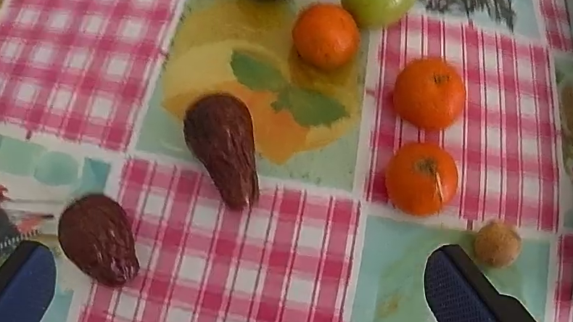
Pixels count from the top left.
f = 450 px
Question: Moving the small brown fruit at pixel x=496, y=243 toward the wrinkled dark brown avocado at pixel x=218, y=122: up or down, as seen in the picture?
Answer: Up.

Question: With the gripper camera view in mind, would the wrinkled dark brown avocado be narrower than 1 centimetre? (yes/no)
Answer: No.

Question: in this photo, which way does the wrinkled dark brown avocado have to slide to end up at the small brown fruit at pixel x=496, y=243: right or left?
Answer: Right.

